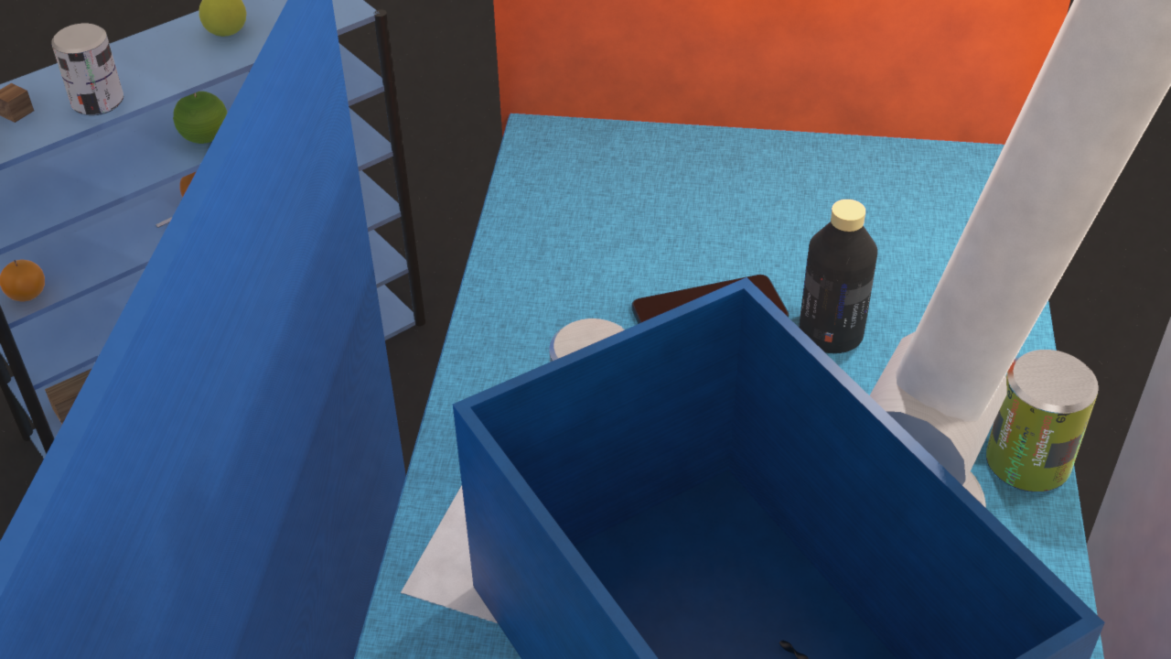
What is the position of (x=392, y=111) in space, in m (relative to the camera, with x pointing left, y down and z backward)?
(0.315, -0.356, -2.332)

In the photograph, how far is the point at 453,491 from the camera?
1257 millimetres

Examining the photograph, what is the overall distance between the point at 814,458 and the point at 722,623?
15.6 cm

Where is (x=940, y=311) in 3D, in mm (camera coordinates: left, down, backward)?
(-256, -13, -1029)

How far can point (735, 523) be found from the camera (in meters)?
1.221

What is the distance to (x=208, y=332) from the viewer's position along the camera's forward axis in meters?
1.316

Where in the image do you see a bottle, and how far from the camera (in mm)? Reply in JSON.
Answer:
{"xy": [839, 280], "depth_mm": 1310}

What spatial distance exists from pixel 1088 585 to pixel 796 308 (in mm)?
394

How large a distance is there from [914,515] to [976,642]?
98 millimetres

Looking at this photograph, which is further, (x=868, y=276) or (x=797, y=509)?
(x=868, y=276)

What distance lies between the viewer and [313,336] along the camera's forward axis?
5.406ft

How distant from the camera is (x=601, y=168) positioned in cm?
159.1

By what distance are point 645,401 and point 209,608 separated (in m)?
0.521

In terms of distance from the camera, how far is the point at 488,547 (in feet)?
3.584

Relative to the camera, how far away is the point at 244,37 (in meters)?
2.172

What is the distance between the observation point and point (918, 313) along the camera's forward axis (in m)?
1.414

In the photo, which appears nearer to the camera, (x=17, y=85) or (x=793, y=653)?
(x=793, y=653)

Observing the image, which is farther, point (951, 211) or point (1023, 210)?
point (951, 211)
